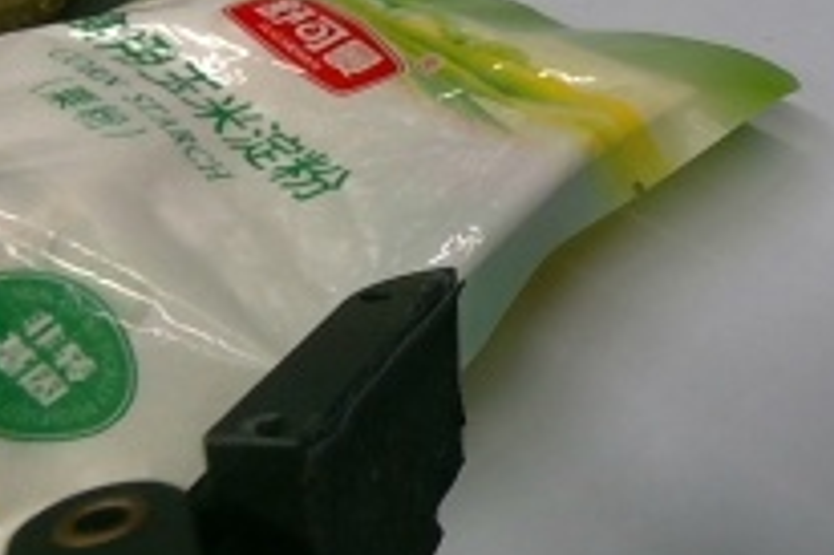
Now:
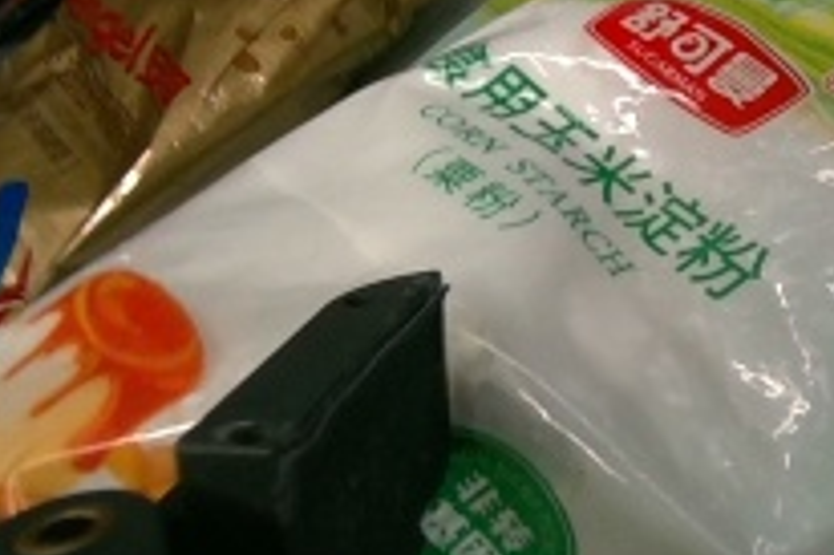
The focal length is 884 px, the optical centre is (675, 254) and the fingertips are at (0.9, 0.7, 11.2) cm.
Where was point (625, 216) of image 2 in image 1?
[231, 142]
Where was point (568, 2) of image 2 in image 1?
out of view
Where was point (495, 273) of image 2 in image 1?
[91, 164]
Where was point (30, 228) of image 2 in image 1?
out of view
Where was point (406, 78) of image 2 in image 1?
[43, 31]
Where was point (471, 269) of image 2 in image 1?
[67, 160]
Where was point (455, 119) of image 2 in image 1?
[83, 61]
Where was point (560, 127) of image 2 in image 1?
[186, 78]
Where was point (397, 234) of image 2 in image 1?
[2, 130]
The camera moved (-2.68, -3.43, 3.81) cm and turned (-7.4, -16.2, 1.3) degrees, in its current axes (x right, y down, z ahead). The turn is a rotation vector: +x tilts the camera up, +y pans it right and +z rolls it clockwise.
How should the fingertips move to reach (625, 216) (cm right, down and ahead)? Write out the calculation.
Match in image 1: (231, 142)
Lens distortion: small
Corrected for the turn = (231, 142) rotated by (7.4, 16.2, -1.3) degrees = (502, 46)
Disparity in y = 46 - 216 = -170 px
Pixels from centre = 46 - 254 = -208 px
Depth = (focal length · move down - pixels from centre · move ahead) / disparity = (884 · (-3.43) - (-208) · 3.81) / (-170) = (-3032.12 - (-792.48)) / (-170) = -2239.64 / (-170) = 13.2 cm
Right of the camera = (x - centre x) · depth / focal length = (625 - 675) · 13.2 / 884 = -0.7 cm
Down from the camera = (y - centre y) · depth / focal length = (216 - 254) · 13.2 / 884 = -0.6 cm
Offset = (right, down, depth) - fingertips = (-0.7, -0.6, 13.2) - (0.9, 0.7, 11.2) = (-1.6, -1.3, 2.0) cm
Would the fingertips close on that exact spot? no
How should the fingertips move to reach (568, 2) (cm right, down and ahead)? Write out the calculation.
Match in image 1: out of view, so can't triangulate
Depth ≈ 16.1 cm
Right of the camera = (x - centre x) · depth / focal length = (568 - 675) · 16.1 / 884 = -1.9 cm
Down from the camera = (y - centre y) · depth / focal length = (2 - 254) · 16.1 / 884 = -4.6 cm
Offset = (right, down, depth) - fingertips = (-1.9, -4.6, 16.1) - (0.9, 0.7, 11.2) = (-2.8, -5.3, 4.9) cm
Would the fingertips close on that exact spot? no
